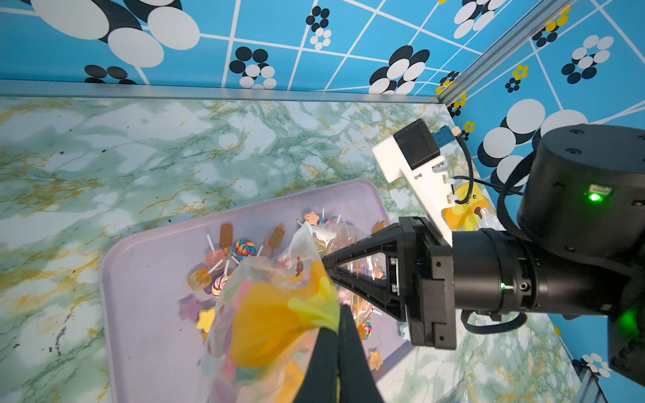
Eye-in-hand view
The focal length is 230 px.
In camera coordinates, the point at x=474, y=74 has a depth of 0.62 m.
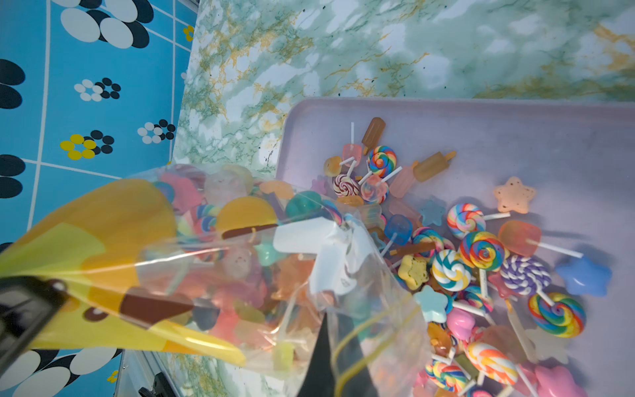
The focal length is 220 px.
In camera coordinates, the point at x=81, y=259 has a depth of 0.08 m.
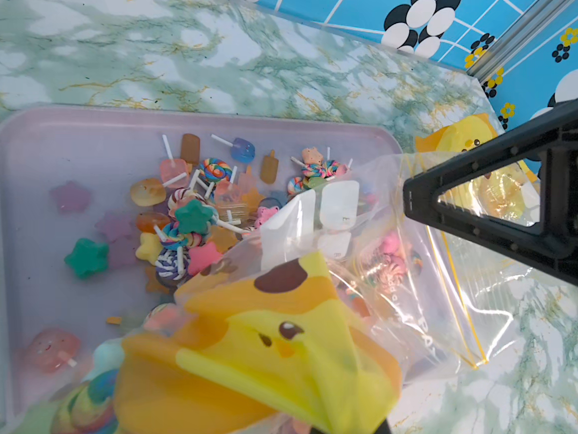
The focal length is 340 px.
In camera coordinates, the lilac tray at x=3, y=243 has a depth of 0.23 m.
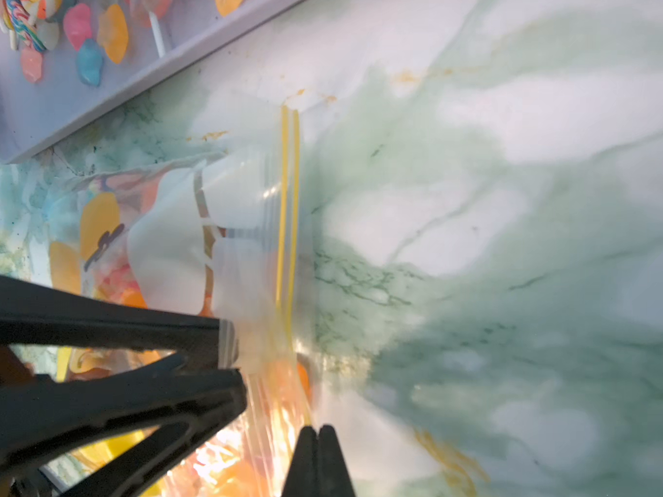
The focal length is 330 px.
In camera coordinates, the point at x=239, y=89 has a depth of 0.13 m.
